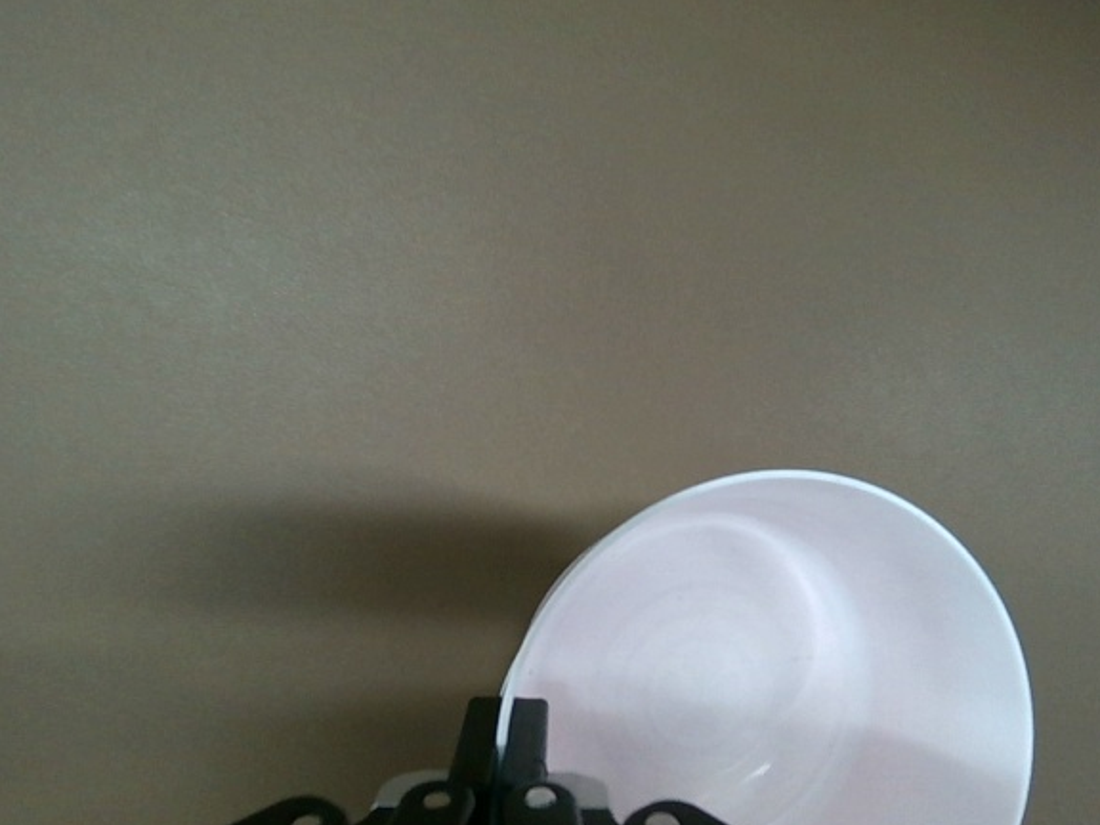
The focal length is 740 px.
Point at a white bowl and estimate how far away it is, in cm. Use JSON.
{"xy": [782, 654], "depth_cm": 19.4}
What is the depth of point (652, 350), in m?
0.239
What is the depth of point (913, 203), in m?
0.256
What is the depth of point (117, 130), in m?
0.200
